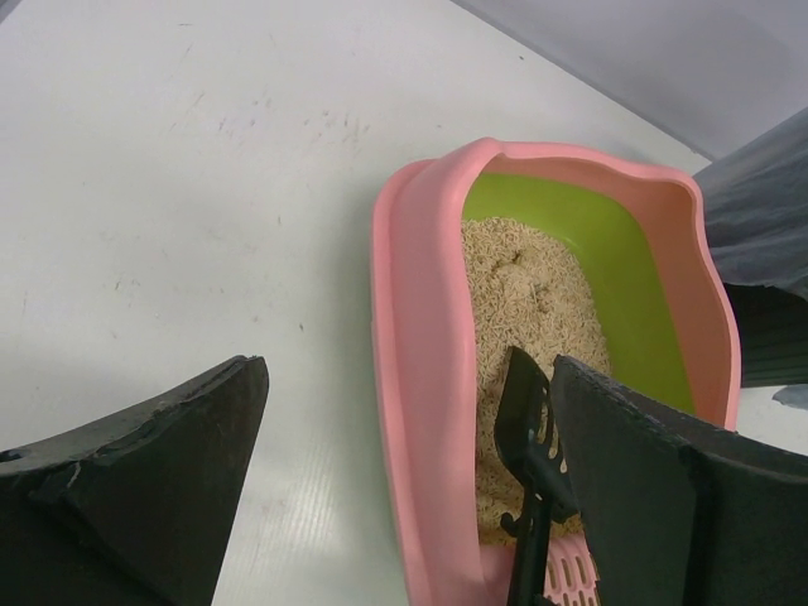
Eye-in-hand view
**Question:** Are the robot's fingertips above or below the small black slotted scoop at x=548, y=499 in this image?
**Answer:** above

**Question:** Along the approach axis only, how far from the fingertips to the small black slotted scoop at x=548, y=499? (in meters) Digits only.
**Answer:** 0.034

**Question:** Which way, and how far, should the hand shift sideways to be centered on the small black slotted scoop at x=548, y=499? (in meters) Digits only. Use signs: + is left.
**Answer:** -0.098

